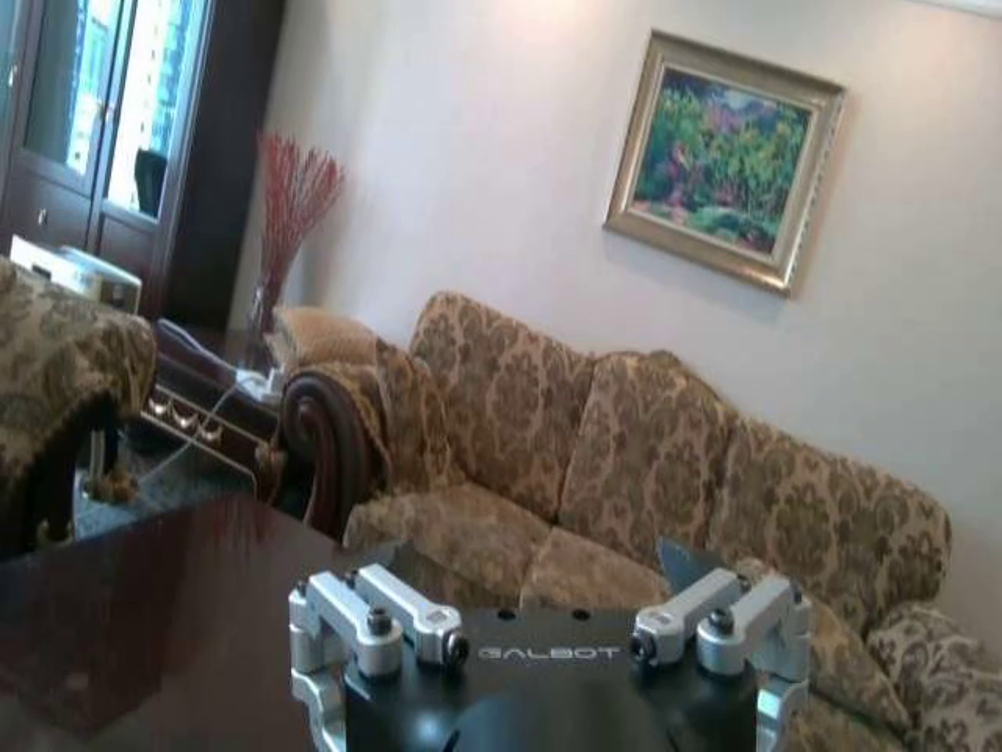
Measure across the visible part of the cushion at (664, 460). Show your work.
Actual span ≈ 53.6 cm
Opposite edges: (577, 441), (719, 473)
Apparent span = √((719 − 577)² + (473 − 441)²) = 146 px
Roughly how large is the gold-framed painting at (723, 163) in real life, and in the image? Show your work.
Actual span ≈ 78.5 cm
Opposite edges: (628, 137), (818, 190)
Apparent span = √((818 − 628)² + (190 − 137)²) = 197 px
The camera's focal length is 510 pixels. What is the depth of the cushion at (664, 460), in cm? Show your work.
Distance = focal length × actual span / apparent span = 510 × 53.6 / 146 = 187.2 cm
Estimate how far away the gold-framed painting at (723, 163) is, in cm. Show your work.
Distance = focal length × actual span / apparent span = 510 × 78.5 / 197 = 203.2 cm
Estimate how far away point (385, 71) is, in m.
2.507
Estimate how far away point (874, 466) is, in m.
2.037
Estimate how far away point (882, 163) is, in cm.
202.7
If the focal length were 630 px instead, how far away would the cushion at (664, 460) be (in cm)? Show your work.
Distance = focal length × actual span / apparent span = 630 × 53.6 / 146 = 231.3 cm
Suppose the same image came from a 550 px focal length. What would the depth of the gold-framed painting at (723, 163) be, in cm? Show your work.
Distance = focal length × actual span / apparent span = 550 × 78.5 / 197 = 219.2 cm
